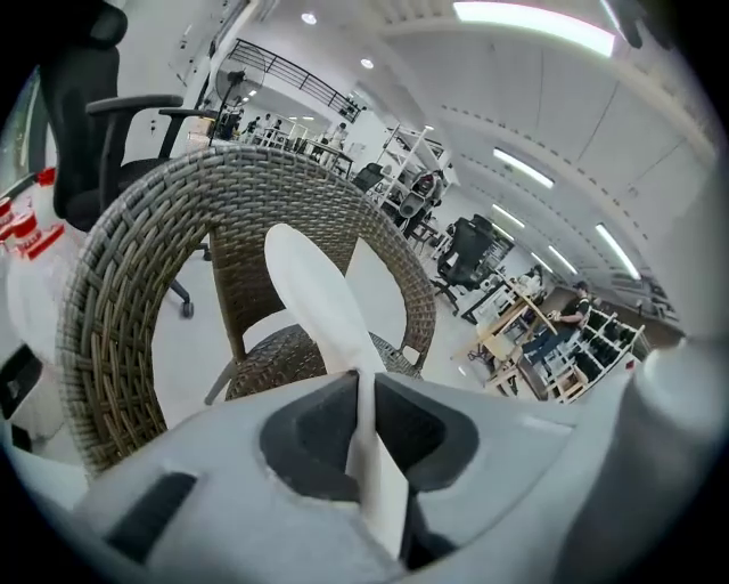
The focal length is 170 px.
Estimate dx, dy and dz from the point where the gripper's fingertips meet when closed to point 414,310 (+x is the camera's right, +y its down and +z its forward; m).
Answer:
(0.120, 0.008, 0.321)

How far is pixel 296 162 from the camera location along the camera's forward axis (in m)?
0.20

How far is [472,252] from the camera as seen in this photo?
162.8 cm

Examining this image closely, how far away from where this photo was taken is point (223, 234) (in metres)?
0.16

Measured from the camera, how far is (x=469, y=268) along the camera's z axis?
1.73m

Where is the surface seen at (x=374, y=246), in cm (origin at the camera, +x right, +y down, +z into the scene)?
(2.2, -9.4, 39.5)

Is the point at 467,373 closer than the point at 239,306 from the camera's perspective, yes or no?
No

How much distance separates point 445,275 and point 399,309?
84.3 cm

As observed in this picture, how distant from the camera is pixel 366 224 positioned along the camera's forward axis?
35.9 centimetres

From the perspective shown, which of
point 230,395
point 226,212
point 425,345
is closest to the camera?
point 226,212

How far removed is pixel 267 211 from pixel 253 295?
0.12 m

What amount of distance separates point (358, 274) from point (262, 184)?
1.43 meters

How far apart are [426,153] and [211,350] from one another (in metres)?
3.94

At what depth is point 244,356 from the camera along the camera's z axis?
0.826 feet

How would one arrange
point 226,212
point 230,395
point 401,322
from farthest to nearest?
point 401,322, point 230,395, point 226,212

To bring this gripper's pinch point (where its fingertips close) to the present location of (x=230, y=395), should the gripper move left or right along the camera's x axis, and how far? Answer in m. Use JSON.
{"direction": "left", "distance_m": 0.221}

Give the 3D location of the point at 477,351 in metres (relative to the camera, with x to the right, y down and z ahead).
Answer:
(1.192, 0.686, 1.552)

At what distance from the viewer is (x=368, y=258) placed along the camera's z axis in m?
2.02

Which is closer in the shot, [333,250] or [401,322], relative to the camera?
[333,250]

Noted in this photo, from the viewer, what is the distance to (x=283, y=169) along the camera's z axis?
193mm

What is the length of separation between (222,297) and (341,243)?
0.23 metres

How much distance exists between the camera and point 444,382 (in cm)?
104.1

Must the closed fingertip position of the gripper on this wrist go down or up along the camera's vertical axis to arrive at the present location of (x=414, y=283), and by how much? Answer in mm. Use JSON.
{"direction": "up", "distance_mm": 62}

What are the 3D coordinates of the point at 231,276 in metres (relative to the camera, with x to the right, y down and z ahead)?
(-0.175, -0.014, 0.193)

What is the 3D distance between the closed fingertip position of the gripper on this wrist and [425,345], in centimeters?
35.1

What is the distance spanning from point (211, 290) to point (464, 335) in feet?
7.12

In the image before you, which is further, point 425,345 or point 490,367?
point 490,367
